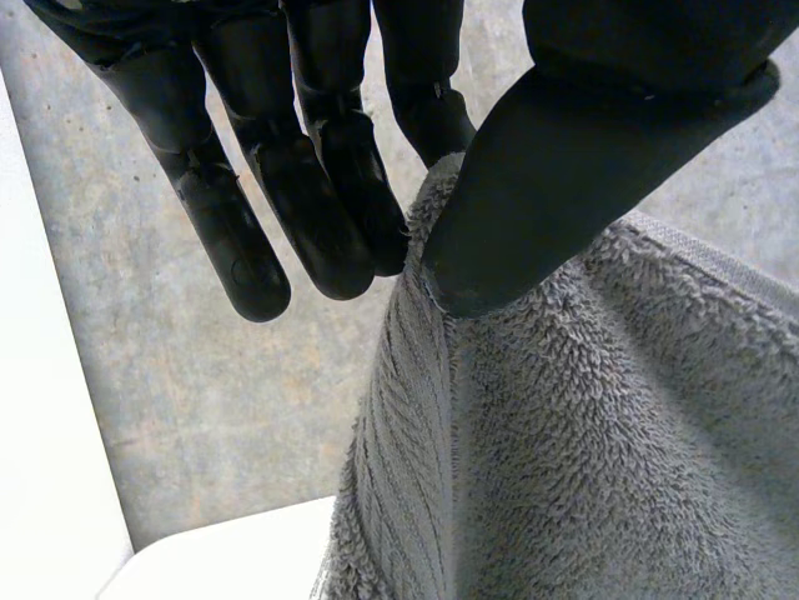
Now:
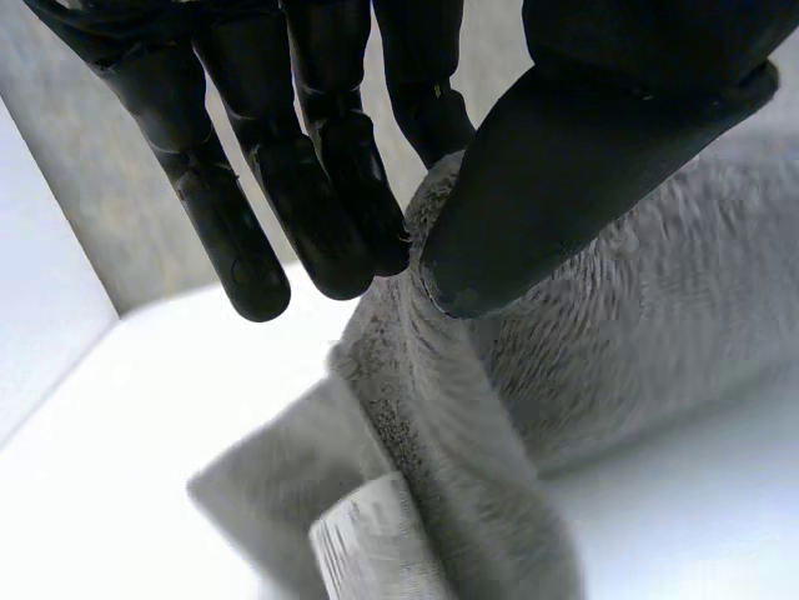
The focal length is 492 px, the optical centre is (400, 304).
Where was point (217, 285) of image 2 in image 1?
[246, 517]
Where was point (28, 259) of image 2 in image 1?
[53, 496]
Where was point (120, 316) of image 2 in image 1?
[137, 548]
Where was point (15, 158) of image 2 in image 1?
[70, 384]
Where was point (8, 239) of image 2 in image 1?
[39, 476]
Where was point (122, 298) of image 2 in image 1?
[144, 530]
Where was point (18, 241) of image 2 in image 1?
[48, 477]
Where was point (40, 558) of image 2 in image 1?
out of view
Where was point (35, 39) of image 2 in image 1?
[116, 277]
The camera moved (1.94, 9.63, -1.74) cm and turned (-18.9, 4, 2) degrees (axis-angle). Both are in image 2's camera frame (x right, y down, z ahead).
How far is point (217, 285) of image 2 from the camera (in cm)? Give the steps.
Same point in image 1: (246, 517)
Lens distortion: small
Corrected for the turn = (246, 517) rotated by (18.9, -4, -2) degrees = (226, 351)
Shift in y = 351 - 285 = 66 px
Pixels from centre = 351 - 304 = 47 px
Depth = (focal length × move down - pixels from centre × move ahead) / shift = (492 × 9.63 - 47 × (-1.74)) / 66 = (4737.96 - (-81.78)) / 66 = 4819.74 / 66 = 73.0 cm
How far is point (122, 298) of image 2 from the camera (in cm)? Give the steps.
Same point in image 1: (144, 530)
Lens distortion: small
Corrected for the turn = (144, 530) rotated by (18.9, -4, -2) degrees = (130, 367)
Shift in y = 367 - 298 = 69 px
Pixels from centre = 367 - 304 = 63 px
Depth = (focal length × move down - pixels from centre × move ahead) / shift = (492 × 9.63 - 63 × (-1.74)) / 69 = (4737.96 - (-109.62)) / 69 = 4847.58 / 69 = 70.3 cm
